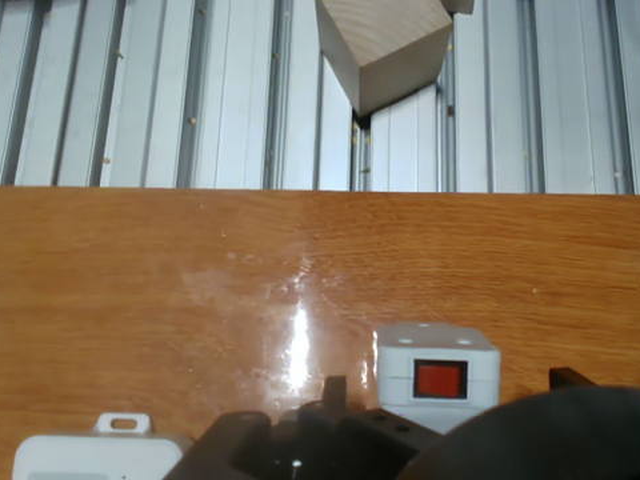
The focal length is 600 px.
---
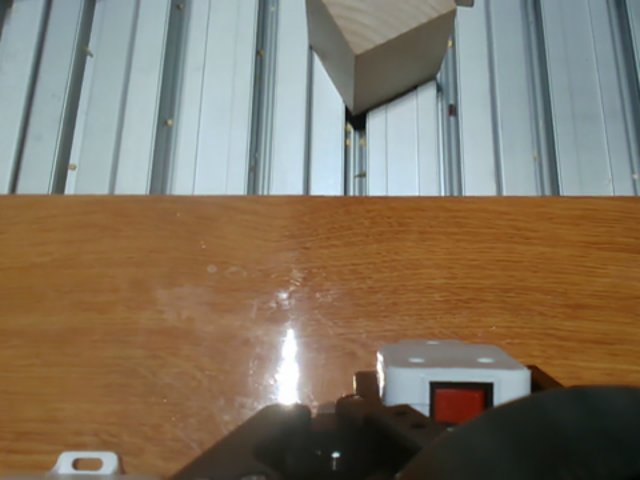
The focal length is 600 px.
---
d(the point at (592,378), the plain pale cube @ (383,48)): 16.4 centimetres
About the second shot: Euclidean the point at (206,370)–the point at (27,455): 7.7 centimetres
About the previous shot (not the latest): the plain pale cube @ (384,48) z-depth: 27.7 centimetres
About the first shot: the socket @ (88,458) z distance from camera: 25.0 centimetres
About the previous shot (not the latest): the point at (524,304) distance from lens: 29.0 centimetres
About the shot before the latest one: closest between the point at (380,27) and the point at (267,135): The point at (380,27)
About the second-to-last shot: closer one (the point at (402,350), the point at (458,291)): The point at (402,350)
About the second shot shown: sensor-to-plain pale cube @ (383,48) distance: 25.2 centimetres
